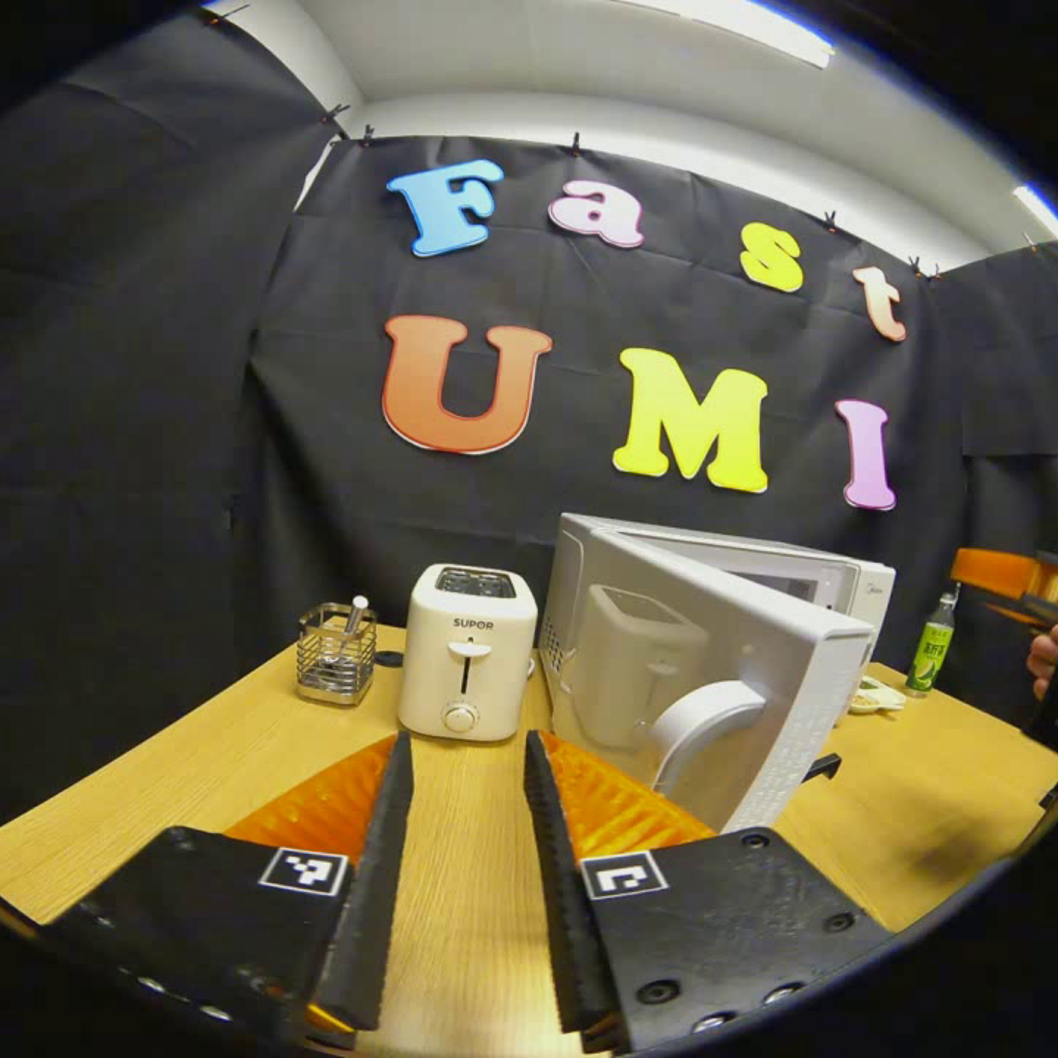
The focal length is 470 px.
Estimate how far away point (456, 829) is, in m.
0.266
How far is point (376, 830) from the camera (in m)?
0.089
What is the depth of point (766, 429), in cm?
81.7
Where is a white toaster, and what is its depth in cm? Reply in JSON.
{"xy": [475, 607], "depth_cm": 39.3}
